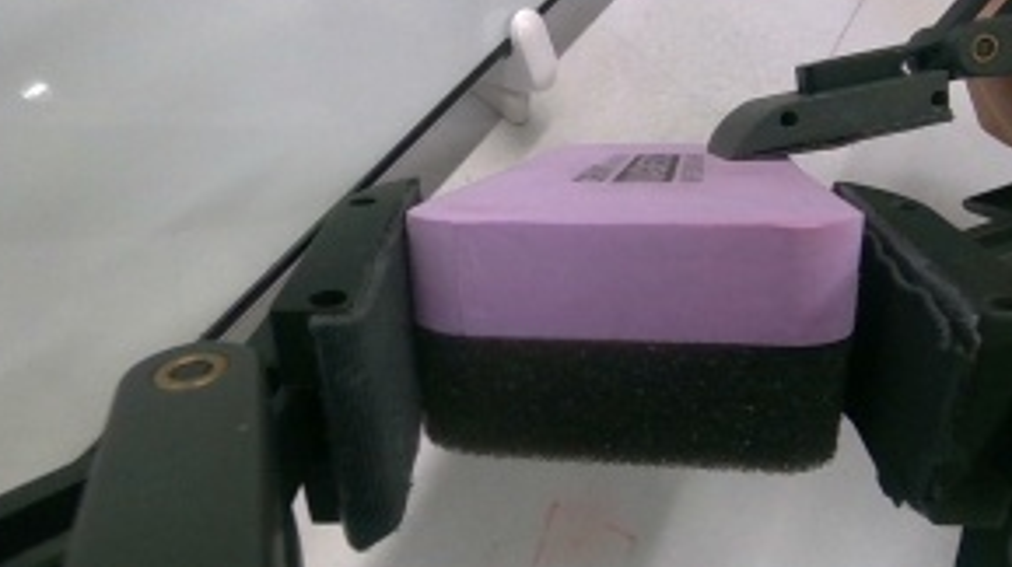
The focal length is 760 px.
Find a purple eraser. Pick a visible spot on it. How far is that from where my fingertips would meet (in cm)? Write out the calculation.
Where the fingertips would meet: at (611, 279), depth ≈ 10.8 cm
Purple eraser: at (621, 243), depth ≈ 8.4 cm
Ahead = object depth − fingertip depth = 8.4 − 10.8 = -2.4 cm
Right of the fingertips ≈ 0.0 cm
Down from the fingertips ≈ -0.3 cm
Straight-line distance = √(ahead² + right² + down²) = √((-2.4)² + 0.0² + (-0.3)²) = 2.4 cm
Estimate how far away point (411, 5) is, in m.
0.176
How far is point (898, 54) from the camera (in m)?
0.138
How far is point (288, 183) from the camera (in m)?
0.156
